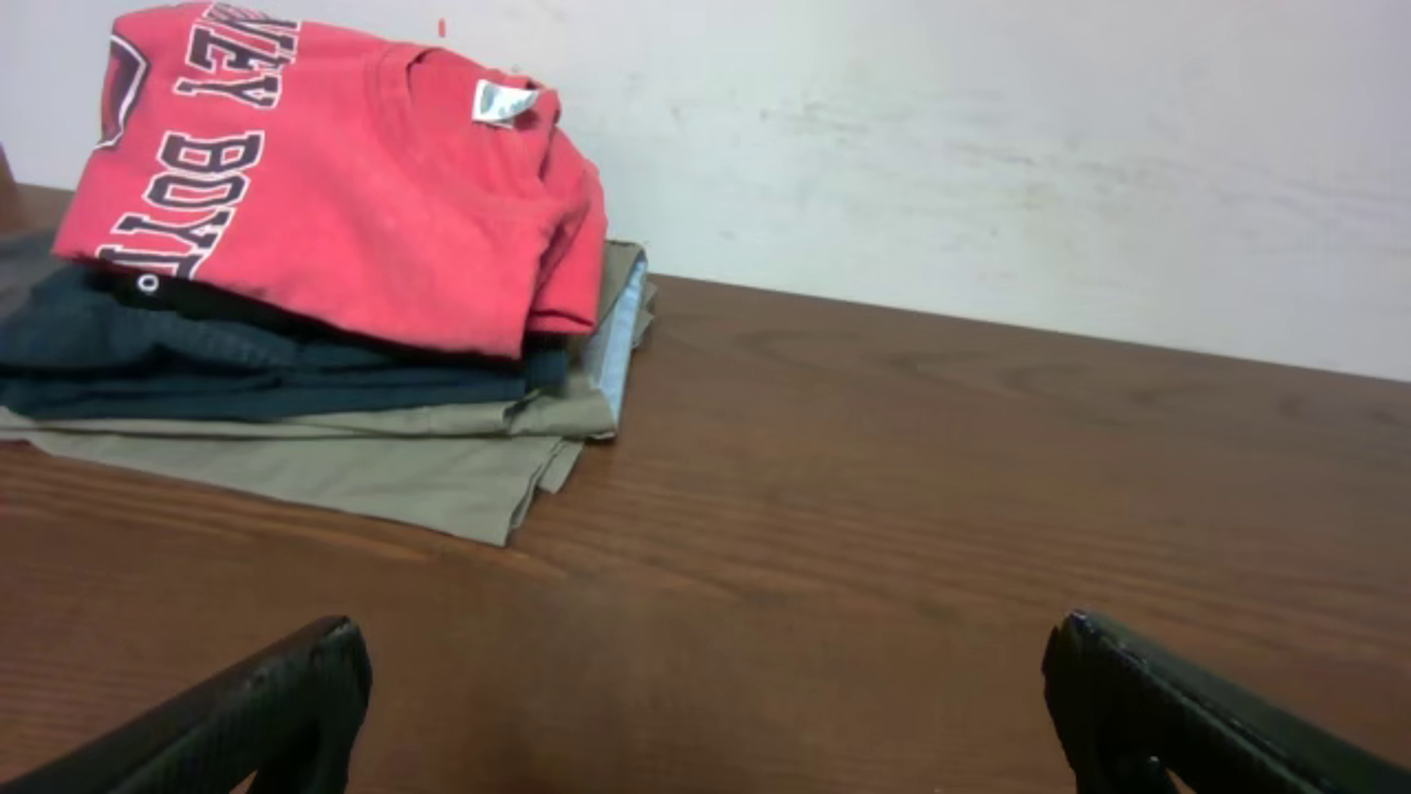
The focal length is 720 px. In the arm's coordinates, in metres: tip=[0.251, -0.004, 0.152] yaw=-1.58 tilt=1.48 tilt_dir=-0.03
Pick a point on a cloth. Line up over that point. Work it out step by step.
Cloth: at (413, 232)
Where the gripper would land: below the picture
Error right in the picture ≈ -0.132 m
Error up in the picture ≈ 0.263 m
Picture right, in the arm's axes = (cos(yaw), sin(yaw)) = (cos(-1.58), sin(-1.58)) = (-0.009, -1.000)
Picture up, in the arm's axes = (-sin(yaw), cos(yaw)) = (1.000, -0.009)
Move = error right * picture right + error up * picture up = -0.132 * (-0.009, -1.000) + 0.263 * (1.000, -0.009) = (0.264, 0.130) m
New position = tip + move = (0.251, -0.004) + (0.264, 0.130) = (0.515, 0.126) m
Length of the move = sqrt(0.264^2 + 0.130^2) = 0.294 m
Already lined up (within 0.02 m)? 0.294 >= 0.02, so no
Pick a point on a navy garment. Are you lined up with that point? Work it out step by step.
Navy garment: at (104, 360)
Where the gripper would land: below the picture
Error right in the picture ≈ -0.260 m
Error up in the picture ≈ 0.222 m
Picture right, in the arm's axes = (cos(yaw), sin(yaw)) = (cos(-1.58), sin(-1.58)) = (-0.009, -1.000)
Picture up, in the arm's axes = (-sin(yaw), cos(yaw)) = (1.000, -0.009)
Move = error right * picture right + error up * picture up = -0.260 * (-0.009, -1.000) + 0.222 * (1.000, -0.009) = (0.224, 0.258) m
New position = tip + move = (0.251, -0.004) + (0.224, 0.258) = (0.475, 0.254) m
Length of the move = sqrt(0.224^2 + 0.258^2) = 0.342 m
Lined up (within 0.02 m)? 0.342 >= 0.02, so no
